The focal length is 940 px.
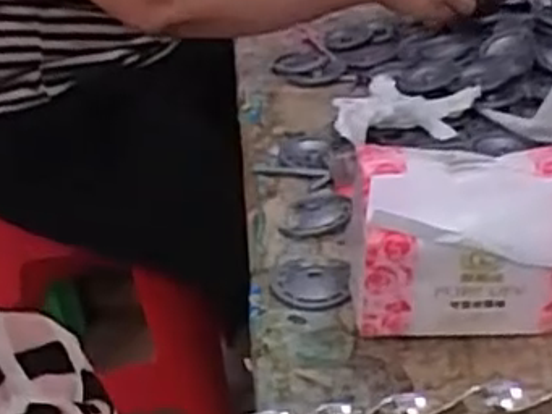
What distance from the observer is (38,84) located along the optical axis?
104.1cm

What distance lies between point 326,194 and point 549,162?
0.691 feet

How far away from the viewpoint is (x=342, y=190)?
73.3 cm

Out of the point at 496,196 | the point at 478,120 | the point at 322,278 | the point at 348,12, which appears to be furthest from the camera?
the point at 348,12

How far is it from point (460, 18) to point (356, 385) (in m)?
0.63

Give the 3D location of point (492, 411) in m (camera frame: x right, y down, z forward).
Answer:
(0.115, 0.109, 0.499)

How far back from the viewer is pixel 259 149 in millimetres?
827

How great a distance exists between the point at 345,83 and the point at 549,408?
1.708 feet

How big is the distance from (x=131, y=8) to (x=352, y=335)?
0.57 m

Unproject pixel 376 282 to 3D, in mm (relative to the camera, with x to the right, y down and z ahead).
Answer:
(57, 43, 534)

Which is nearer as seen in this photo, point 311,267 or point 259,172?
point 311,267

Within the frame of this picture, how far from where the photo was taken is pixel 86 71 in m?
1.07

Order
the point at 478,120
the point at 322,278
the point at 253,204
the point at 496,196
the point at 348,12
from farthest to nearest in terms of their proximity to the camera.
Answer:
the point at 348,12, the point at 478,120, the point at 253,204, the point at 322,278, the point at 496,196

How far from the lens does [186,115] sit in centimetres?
107.5

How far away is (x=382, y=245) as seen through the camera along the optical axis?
51.6 cm

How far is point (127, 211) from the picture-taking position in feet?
3.72

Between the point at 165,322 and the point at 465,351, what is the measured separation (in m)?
1.00

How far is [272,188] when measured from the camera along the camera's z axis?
30.05 inches

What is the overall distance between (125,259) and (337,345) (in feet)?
2.25

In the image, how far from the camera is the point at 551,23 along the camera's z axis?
0.99 meters

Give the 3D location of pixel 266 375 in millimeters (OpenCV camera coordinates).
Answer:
(-6, 97, 541)

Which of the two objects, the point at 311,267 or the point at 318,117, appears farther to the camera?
the point at 318,117

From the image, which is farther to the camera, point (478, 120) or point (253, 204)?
point (478, 120)
